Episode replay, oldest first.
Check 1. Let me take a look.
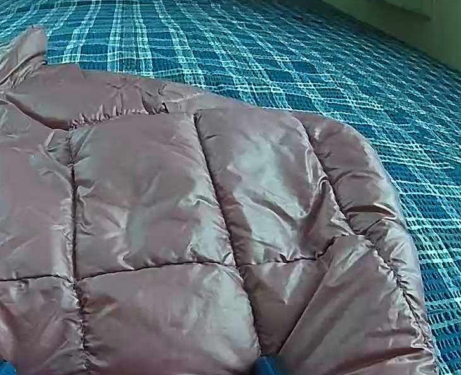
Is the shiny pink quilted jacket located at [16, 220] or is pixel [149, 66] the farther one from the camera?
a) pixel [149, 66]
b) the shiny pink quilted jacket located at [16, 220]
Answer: a) pixel [149, 66]
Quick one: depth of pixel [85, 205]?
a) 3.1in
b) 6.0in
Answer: b) 6.0in
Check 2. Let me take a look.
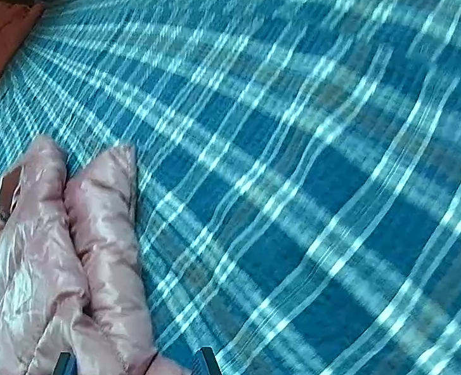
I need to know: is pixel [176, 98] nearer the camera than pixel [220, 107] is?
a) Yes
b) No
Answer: b) No
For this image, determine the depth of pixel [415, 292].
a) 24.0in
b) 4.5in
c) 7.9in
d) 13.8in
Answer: b) 4.5in
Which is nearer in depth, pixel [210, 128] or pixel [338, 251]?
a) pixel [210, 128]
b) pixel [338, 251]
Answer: b) pixel [338, 251]
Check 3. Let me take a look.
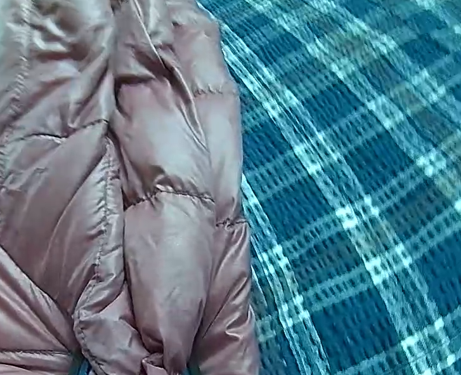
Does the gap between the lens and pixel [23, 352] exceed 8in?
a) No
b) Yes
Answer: a) No
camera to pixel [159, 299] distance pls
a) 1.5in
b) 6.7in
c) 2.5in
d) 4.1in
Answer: d) 4.1in
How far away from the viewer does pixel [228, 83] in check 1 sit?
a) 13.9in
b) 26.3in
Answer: a) 13.9in
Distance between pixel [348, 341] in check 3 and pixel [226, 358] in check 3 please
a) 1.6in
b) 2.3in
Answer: a) 1.6in
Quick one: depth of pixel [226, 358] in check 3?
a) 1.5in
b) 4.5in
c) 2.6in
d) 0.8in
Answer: b) 4.5in
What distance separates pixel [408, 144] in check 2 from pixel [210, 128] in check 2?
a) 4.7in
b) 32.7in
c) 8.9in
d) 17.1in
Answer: a) 4.7in
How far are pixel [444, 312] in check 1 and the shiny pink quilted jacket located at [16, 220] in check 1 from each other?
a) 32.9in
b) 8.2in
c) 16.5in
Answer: b) 8.2in
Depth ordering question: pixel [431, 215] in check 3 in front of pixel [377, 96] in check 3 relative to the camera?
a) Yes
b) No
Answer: a) Yes
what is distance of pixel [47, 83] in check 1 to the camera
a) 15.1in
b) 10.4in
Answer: b) 10.4in
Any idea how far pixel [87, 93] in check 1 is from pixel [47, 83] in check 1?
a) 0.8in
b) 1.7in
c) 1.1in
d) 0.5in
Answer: b) 1.7in
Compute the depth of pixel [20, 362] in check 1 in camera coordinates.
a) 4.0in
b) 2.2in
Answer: a) 4.0in
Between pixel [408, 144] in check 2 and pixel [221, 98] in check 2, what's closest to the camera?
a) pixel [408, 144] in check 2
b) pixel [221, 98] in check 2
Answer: a) pixel [408, 144] in check 2
